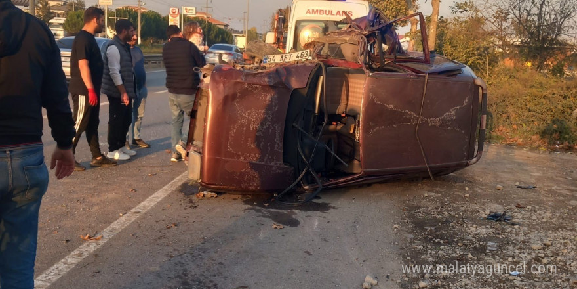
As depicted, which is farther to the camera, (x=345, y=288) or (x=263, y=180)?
(x=263, y=180)

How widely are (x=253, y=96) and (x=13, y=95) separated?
2.90 metres

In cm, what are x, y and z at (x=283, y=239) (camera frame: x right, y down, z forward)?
(-4, 81, 437)

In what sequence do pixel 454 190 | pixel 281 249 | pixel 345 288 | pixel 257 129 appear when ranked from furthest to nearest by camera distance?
pixel 454 190, pixel 257 129, pixel 281 249, pixel 345 288

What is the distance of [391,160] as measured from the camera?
18.0 feet

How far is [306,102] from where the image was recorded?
17.7 feet

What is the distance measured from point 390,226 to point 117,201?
272cm

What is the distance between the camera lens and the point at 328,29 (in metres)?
10.5

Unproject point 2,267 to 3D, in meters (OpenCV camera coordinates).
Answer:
(-1.33, 0.57, 2.38)

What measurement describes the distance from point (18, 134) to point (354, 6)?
9.44 meters

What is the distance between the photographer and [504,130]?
10289 mm

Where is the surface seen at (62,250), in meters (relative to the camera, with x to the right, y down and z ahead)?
(-1.73, 0.81, 3.94)

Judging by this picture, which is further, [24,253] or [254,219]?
[254,219]

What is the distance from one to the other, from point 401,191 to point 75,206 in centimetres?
353

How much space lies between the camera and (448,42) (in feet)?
48.5

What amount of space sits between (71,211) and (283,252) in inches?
85.2

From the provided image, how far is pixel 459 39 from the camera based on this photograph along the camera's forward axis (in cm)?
1393

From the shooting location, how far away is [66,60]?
15086 millimetres

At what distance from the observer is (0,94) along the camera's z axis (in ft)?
7.41

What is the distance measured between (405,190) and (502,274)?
2.27 meters

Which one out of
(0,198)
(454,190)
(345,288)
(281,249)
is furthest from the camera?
(454,190)

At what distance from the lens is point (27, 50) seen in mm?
2332

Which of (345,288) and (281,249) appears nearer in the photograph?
(345,288)
